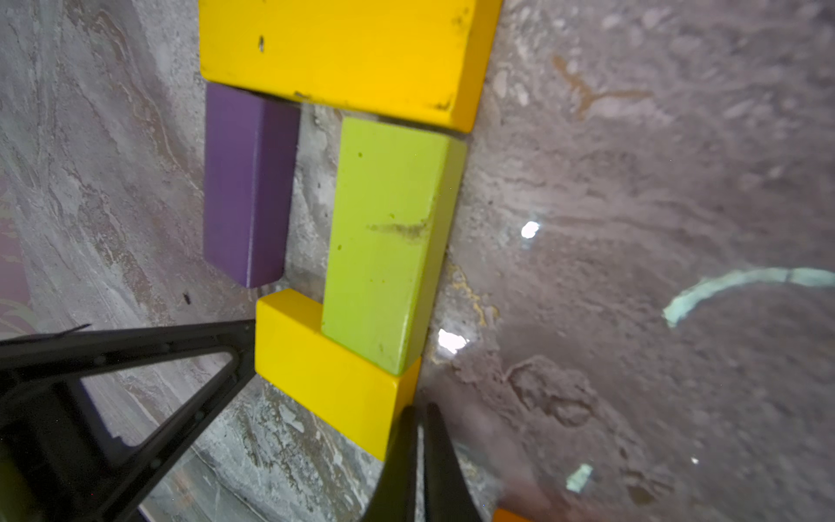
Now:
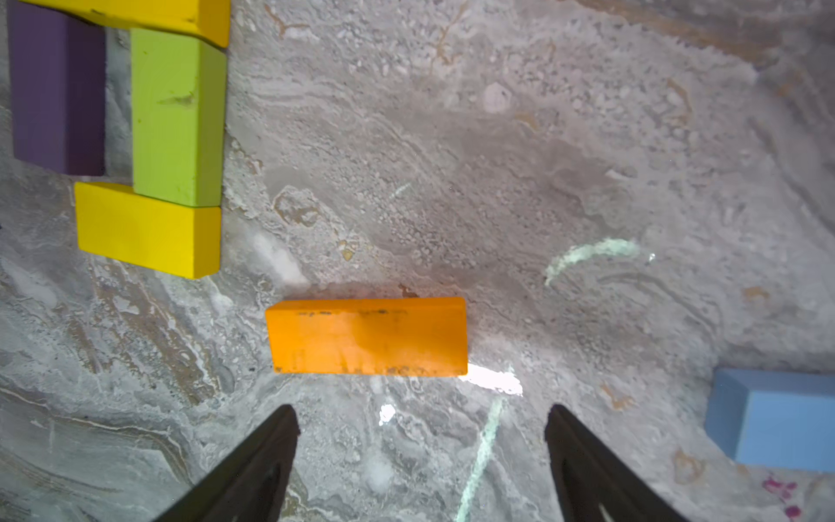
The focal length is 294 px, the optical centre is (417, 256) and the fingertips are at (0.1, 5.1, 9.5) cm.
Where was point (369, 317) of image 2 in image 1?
out of view
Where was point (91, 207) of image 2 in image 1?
[271, 334]
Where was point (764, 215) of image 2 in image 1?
out of view
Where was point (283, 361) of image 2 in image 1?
out of view
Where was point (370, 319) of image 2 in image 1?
out of view
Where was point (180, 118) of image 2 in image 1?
[398, 256]
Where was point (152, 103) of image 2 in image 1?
[360, 226]
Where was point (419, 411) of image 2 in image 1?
out of view
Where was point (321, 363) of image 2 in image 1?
out of view
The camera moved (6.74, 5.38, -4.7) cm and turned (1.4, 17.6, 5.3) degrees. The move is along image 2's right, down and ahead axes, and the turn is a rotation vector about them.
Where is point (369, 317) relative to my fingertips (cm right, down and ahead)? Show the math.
Same point in image 1: out of view, so can't triangulate
Depth by eye ≈ 12.1 cm
Right of the camera = (x - centre x) × depth / focal length = (369 - 417) × 12.1 / 294 = -2.0 cm
Down from the camera = (y - centre y) × depth / focal length = (317 - 256) × 12.1 / 294 = 2.5 cm
From the fingertips = (right, down, depth) - fingertips = (-2.0, 2.5, 12.1) - (0.1, 5.1, 9.5) = (-2.1, -2.6, 2.6) cm
Between the fingers? no
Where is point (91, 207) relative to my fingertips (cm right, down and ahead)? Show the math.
Same point in image 1: (271, 334)
Lens distortion: small
Without the rotation = (271, 334) rotated by (-1.4, -17.6, -5.3) degrees = (142, 383)
Parallax in y = 383 - 207 = 176 px
Pixels from centre = 383 - 256 = 127 px
Depth = (focal length × move down - pixels from centre × move ahead) / parallax = (294 × 5.38 - 127 × (-4.7)) / 176 = (1581.72 - (-596.9)) / 176 = 2178.62 / 176 = 12.4 cm
Right of the camera ≈ -13.9 cm
Down from the camera ≈ -1.9 cm
From the fingertips = (right, down, depth) - fingertips = (-13.9, -1.9, 12.4) - (0.1, 5.1, 9.5) = (-14.0, -7.0, 2.9) cm
Between the fingers? no
